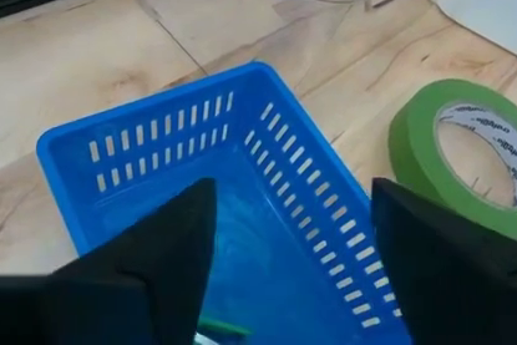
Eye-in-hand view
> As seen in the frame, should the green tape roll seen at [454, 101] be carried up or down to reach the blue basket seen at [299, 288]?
Down
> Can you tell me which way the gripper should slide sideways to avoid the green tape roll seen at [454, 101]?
Left
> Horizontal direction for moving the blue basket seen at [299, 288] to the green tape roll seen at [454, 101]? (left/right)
Right
